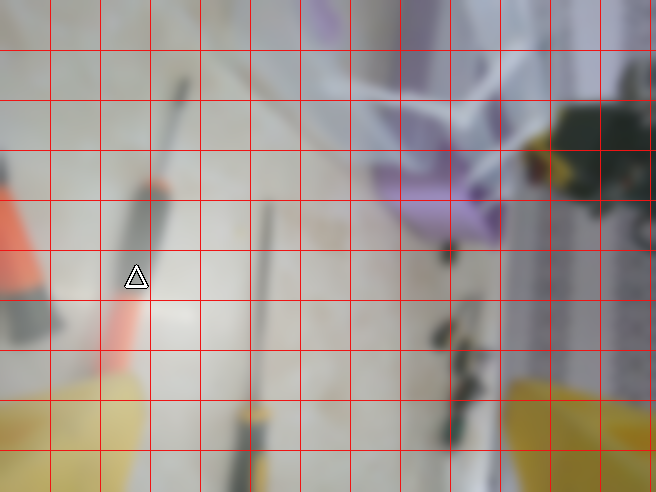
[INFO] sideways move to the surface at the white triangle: Left 0.072 m.
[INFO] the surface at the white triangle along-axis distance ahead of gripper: 0.064 m.
